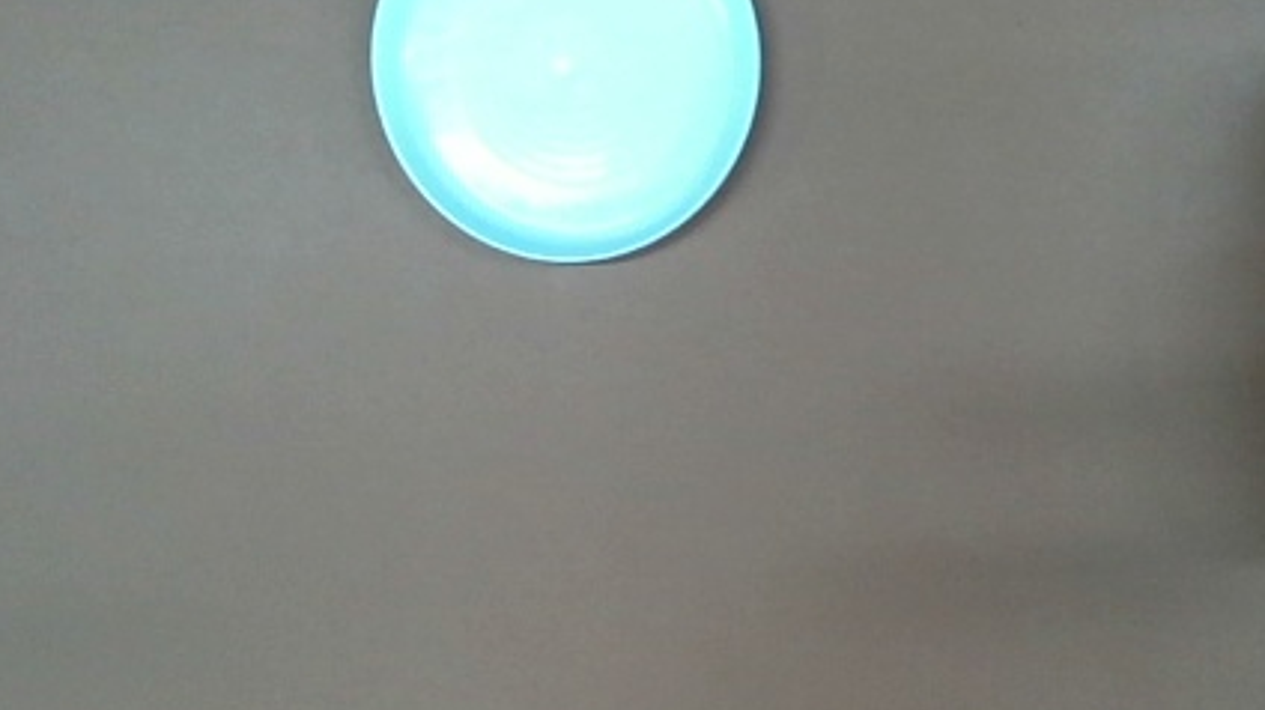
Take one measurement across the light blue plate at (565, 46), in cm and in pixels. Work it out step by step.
Real span ≈ 18.6 cm
Edge pixels: (371, 59), (759, 59)
Span in pixels = 759 − 371 = 388 px
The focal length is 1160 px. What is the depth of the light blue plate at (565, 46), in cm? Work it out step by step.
Depth = focal length × real span ÷ span in pixels = 1160 × 18.6 ÷ 388 = 55.6 cm
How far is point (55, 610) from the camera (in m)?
0.62
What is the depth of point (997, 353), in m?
0.59
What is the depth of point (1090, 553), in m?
0.60
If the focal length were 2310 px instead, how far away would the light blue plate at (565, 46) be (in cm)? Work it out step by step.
Depth = focal length × real span ÷ span in pixels = 2310 × 18.6 ÷ 388 = 110.7 cm
